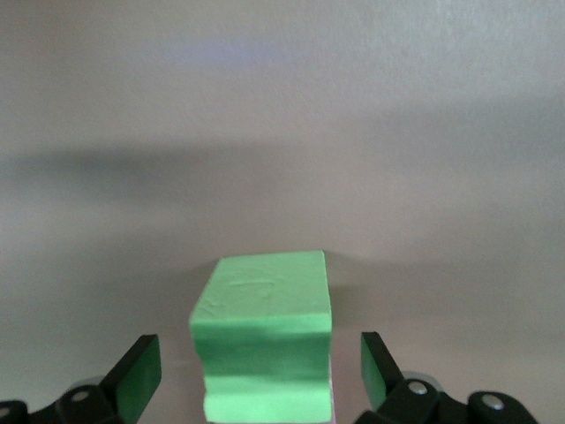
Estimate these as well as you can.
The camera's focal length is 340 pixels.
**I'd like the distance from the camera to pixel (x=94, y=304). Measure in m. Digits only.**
0.21

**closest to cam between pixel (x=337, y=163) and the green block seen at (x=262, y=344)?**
green block seen at (x=262, y=344)

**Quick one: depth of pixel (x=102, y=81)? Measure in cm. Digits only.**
17

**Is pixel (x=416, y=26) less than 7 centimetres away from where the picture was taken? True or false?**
False

